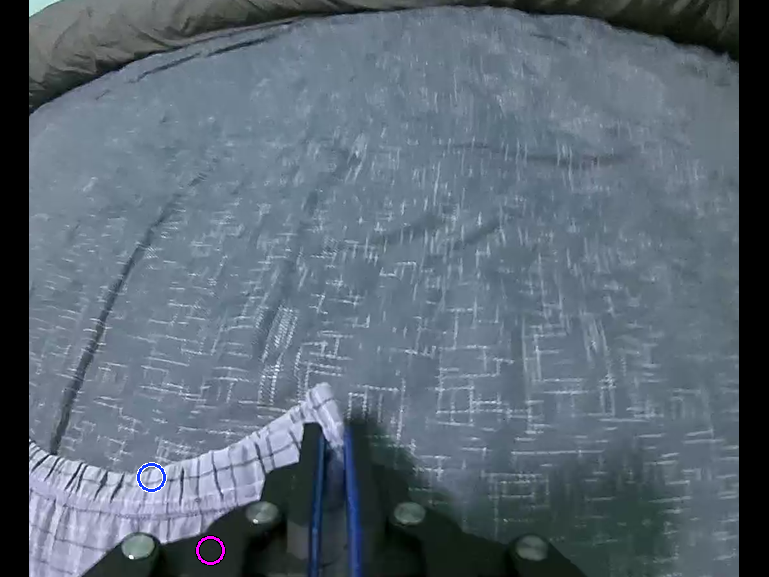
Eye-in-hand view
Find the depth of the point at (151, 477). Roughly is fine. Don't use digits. twelve centimetres
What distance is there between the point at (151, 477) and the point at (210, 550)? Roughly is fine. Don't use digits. eight centimetres
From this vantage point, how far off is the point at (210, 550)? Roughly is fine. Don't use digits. six centimetres
